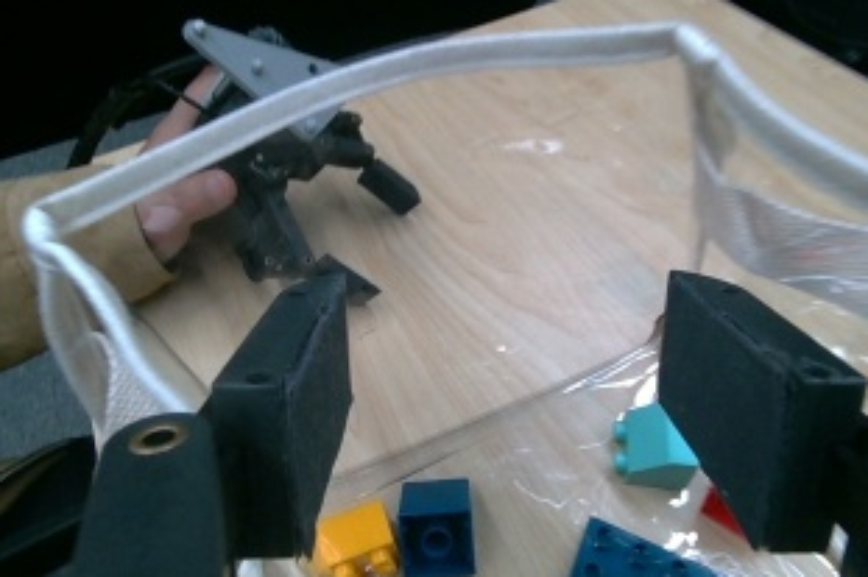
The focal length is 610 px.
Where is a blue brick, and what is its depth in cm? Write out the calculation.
Position in the image: (436, 536)
Opposite edges: (401, 532), (470, 526)
Size in the image = sqrt((470 - 401)^2 + (532 - 526)^2) = 69 px
True size ≈ 3.0 cm
Depth = focal length * true size / size in the image = 610 * 3.0 / 69 = 26.5 cm
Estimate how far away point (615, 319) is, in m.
0.35
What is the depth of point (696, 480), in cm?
28.7
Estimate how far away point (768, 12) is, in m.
1.50
